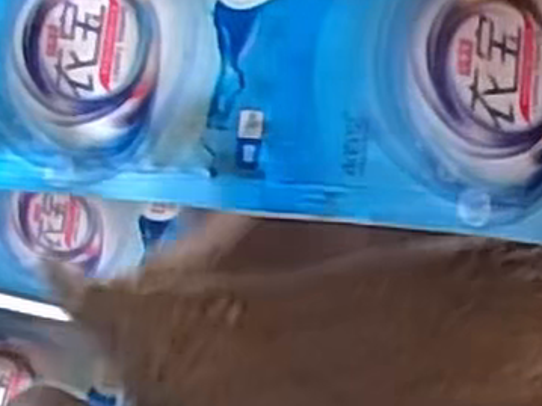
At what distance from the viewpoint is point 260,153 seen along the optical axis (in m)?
0.22

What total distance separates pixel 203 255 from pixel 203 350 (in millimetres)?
21

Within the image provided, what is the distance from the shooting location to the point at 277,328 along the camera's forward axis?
24.3cm

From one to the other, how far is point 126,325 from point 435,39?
0.09 meters

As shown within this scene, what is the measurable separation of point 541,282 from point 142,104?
92 mm

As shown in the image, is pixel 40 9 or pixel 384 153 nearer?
pixel 384 153

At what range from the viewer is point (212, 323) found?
0.24 metres

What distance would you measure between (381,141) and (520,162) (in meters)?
0.03

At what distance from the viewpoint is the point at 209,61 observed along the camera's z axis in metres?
0.23

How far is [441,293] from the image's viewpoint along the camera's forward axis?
0.784ft

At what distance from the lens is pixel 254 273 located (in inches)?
9.57

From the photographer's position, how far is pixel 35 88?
24.4 cm

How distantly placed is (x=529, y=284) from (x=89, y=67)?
0.341 ft

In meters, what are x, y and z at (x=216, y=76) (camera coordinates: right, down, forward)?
(-0.011, -0.026, 0.224)

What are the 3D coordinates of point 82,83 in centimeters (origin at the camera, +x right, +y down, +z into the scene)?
(-4.1, -2.6, 23.9)

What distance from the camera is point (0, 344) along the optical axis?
1.307ft

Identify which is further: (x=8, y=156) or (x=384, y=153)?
(x=8, y=156)

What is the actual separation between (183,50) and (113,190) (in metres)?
0.03

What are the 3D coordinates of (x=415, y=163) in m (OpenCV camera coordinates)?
(0.027, -0.007, 0.209)

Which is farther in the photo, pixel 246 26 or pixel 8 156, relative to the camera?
pixel 8 156

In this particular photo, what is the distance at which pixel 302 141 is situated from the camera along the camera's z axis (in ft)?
0.71
